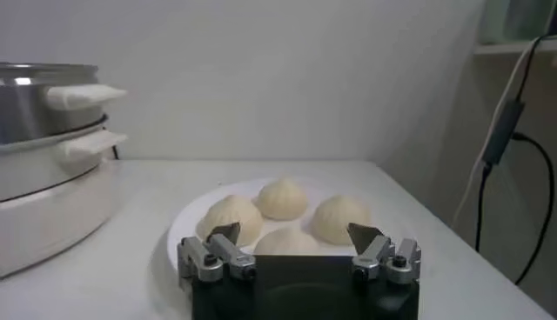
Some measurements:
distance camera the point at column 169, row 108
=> approx. 0.616 m
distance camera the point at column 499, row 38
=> approx. 0.602 m
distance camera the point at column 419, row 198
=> approx. 0.768 m
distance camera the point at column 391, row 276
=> approx. 0.145 m
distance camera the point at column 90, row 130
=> approx. 0.355 m
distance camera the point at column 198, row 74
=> approx. 0.599 m
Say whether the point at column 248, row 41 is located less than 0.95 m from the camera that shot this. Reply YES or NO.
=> YES
